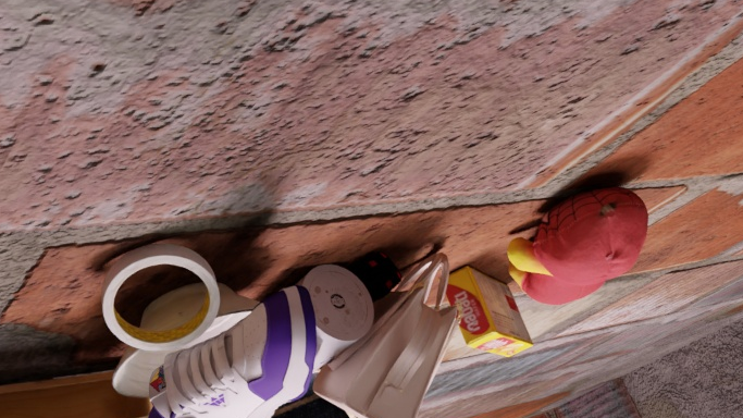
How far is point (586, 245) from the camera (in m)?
1.063
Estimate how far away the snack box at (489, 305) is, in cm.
126.5
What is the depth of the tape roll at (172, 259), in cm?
80.6
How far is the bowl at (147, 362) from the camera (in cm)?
93.4
